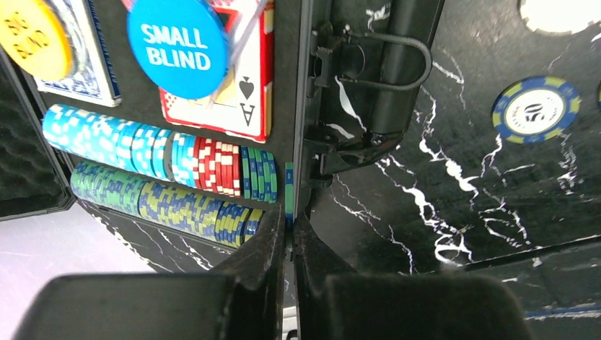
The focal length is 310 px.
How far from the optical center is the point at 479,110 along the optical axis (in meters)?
0.189

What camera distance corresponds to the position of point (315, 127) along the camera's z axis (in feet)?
0.603

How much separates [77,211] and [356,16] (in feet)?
1.495

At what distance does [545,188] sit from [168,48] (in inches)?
9.39

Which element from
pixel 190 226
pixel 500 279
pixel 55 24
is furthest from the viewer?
pixel 500 279

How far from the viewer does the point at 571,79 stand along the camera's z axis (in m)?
0.167

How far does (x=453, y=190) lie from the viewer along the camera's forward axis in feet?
0.739

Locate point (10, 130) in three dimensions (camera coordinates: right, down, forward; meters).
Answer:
(-0.238, -0.033, 0.249)

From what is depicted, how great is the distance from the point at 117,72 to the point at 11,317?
35.5cm

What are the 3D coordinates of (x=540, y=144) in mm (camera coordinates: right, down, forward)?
(146, -16, 190)

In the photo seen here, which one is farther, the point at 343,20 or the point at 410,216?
the point at 410,216

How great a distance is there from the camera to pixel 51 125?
0.714ft

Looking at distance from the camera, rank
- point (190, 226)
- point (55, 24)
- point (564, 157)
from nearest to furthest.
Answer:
point (55, 24) < point (564, 157) < point (190, 226)

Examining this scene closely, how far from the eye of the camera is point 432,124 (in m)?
0.203

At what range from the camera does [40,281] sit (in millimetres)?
377

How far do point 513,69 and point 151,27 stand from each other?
187 mm

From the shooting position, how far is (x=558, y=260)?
9.17 inches

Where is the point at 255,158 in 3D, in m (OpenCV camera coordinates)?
(-0.027, -0.007, 0.190)

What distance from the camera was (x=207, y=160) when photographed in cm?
19.4

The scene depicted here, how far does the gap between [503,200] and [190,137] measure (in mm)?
216

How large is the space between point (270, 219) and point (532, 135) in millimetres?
167

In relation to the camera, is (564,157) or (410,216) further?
(410,216)
